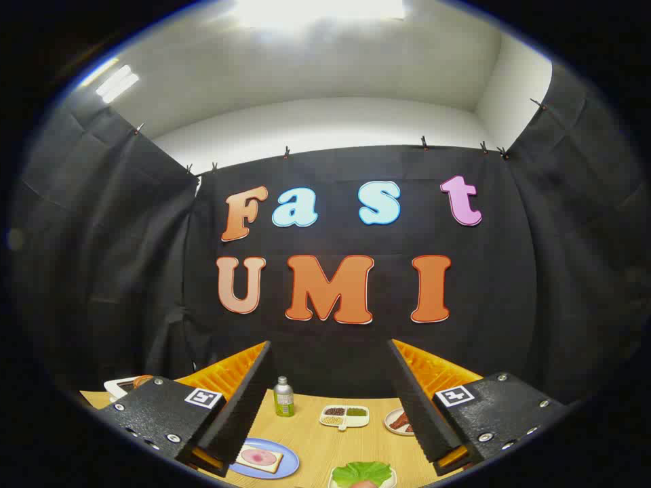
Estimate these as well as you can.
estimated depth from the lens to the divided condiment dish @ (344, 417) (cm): 51.4
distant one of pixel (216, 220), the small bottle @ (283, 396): pixel (216, 220)
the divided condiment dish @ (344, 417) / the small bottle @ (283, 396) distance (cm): 22.6
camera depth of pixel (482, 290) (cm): 75.3
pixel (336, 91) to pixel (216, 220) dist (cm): 182.5
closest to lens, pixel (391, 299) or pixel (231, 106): pixel (391, 299)
